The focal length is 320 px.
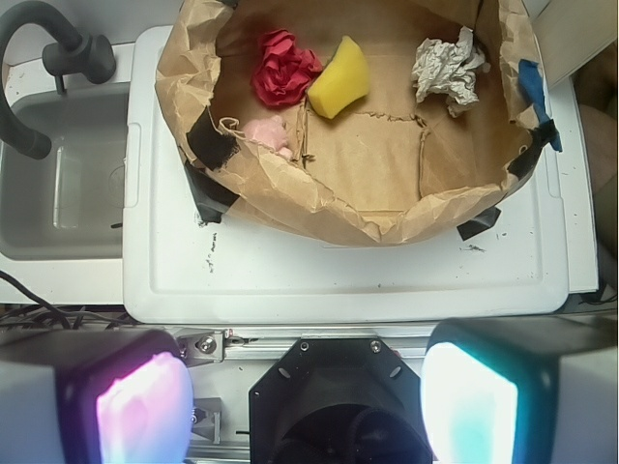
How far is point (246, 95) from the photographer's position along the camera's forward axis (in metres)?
0.29

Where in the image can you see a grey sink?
(59,184)

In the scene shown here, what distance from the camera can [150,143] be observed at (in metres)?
0.29

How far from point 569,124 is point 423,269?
0.684ft

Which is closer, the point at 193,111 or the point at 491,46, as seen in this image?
the point at 193,111

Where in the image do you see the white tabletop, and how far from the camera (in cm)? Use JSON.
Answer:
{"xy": [339, 281], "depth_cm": 27.3}

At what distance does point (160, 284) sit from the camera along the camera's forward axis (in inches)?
10.85

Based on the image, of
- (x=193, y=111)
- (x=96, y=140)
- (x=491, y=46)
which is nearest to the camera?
(x=193, y=111)

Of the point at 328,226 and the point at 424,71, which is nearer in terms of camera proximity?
the point at 328,226

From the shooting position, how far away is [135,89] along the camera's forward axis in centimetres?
29.8

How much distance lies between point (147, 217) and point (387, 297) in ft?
0.73

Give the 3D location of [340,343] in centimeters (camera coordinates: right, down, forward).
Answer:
(3.7, 8.4, 24.9)

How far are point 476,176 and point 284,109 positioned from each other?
180mm

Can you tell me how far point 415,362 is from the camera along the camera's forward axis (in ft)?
0.88

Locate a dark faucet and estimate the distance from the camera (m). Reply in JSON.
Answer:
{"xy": [64, 60], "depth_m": 0.285}

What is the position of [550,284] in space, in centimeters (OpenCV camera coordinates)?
(23.0, 4.3, 27.0)

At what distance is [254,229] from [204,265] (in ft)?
0.17

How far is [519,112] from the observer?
18.8cm

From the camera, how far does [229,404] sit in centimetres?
27.0

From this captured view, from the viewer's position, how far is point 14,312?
30.2cm
